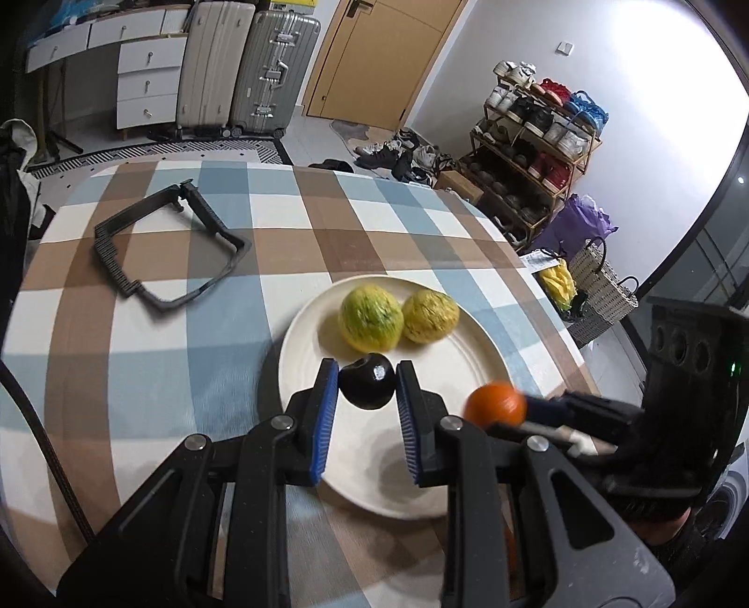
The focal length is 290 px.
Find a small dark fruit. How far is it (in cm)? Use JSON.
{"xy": [366, 387], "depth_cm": 12.1}
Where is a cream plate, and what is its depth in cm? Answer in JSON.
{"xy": [473, 370], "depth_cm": 30.7}
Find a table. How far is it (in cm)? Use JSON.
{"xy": [141, 356], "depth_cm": 18.7}
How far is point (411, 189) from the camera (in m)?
0.57
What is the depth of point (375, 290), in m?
0.25
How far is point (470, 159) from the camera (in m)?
1.96
